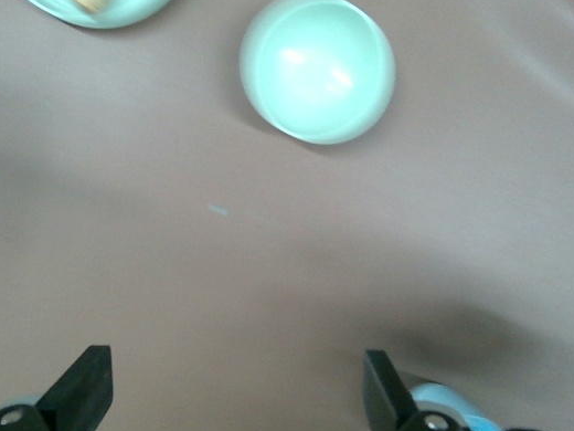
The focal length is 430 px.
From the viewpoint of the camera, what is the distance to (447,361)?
518 mm

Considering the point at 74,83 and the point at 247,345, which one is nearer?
the point at 74,83

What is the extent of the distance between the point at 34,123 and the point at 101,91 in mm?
80

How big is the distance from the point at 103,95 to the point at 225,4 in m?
0.162

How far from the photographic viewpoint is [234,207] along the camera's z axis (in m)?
0.473

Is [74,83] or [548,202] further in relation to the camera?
[548,202]

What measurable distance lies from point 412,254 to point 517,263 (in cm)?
12.6

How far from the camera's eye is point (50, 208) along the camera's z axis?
456mm

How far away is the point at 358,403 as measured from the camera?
515mm

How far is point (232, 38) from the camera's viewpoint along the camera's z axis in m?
0.450

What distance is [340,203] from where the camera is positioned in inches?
19.00

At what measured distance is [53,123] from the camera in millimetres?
444

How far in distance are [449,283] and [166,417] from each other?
1.205 ft

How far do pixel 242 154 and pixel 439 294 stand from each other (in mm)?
279

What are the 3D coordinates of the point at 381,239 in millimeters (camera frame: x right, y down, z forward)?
(106, 27, 492)

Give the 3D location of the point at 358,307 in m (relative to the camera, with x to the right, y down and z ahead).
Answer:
(0.082, 0.106, 0.500)

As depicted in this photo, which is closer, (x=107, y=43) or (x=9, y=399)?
(x=107, y=43)

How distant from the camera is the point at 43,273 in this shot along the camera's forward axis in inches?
18.27

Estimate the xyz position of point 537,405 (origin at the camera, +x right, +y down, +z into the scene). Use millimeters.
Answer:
(303, 230, 535)

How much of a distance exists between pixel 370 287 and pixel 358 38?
271 mm

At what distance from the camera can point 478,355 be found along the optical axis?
52.0 centimetres
